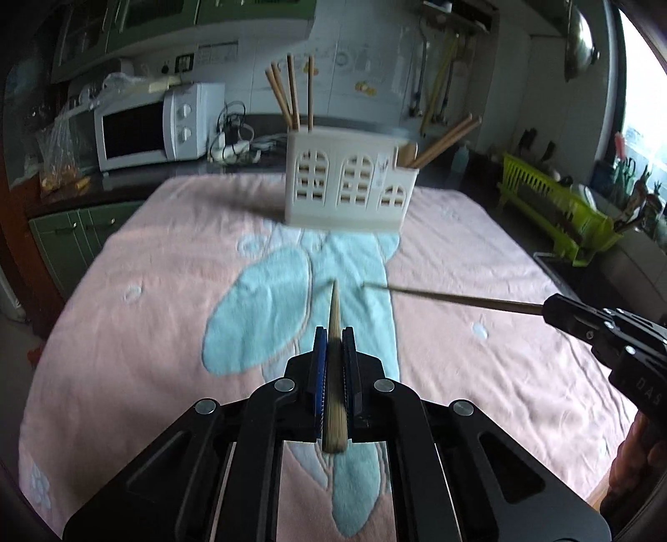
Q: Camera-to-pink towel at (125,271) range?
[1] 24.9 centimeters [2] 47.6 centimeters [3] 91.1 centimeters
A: 1
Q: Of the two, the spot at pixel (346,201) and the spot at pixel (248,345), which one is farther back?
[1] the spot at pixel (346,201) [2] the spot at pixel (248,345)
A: 1
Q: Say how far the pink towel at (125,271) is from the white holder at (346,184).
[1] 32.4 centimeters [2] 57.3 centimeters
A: 1
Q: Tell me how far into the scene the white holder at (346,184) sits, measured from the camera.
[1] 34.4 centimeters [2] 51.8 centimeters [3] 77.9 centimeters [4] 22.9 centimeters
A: 1
